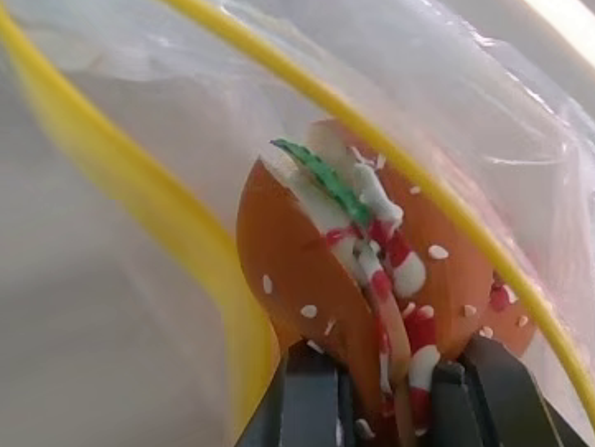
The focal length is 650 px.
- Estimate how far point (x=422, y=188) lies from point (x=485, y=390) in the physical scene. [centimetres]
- 2.4 centimetres
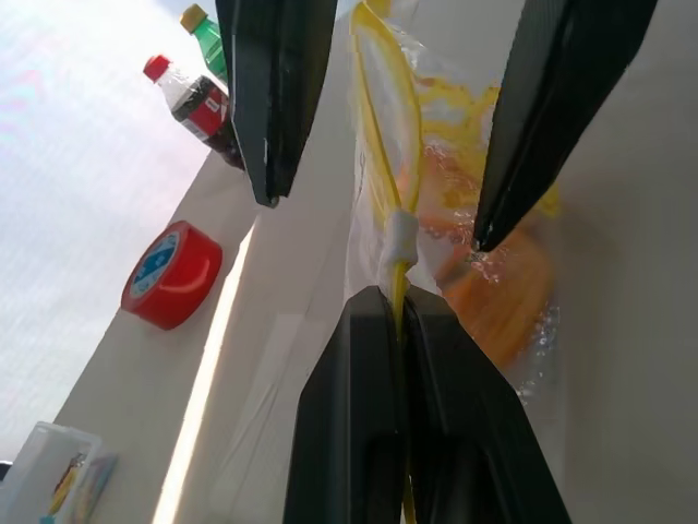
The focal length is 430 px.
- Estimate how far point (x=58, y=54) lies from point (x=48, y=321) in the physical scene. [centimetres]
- 45.7 centimetres
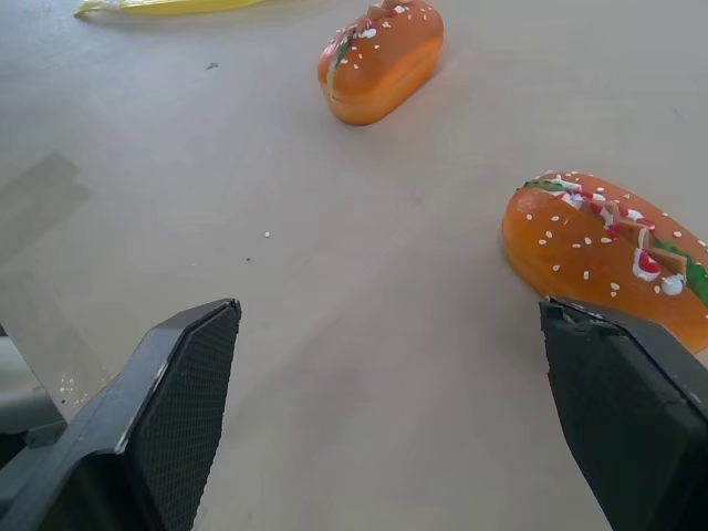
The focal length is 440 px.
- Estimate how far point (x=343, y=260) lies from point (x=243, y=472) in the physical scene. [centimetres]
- 9.2 centimetres
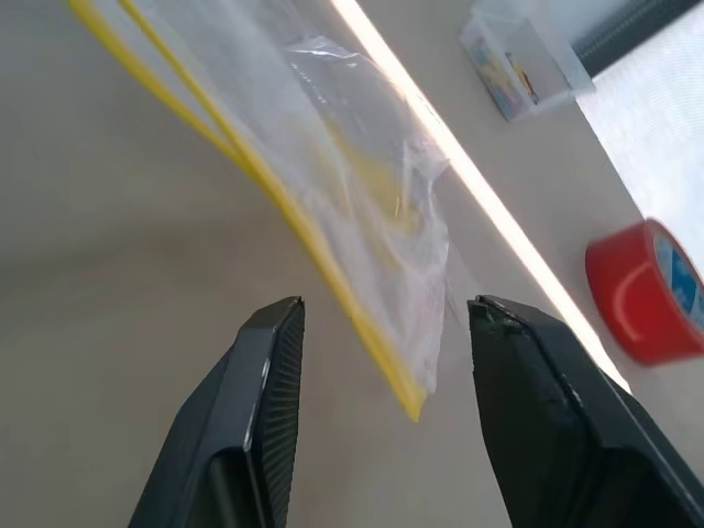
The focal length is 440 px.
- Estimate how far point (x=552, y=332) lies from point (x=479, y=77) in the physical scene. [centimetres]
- 36.0 centimetres
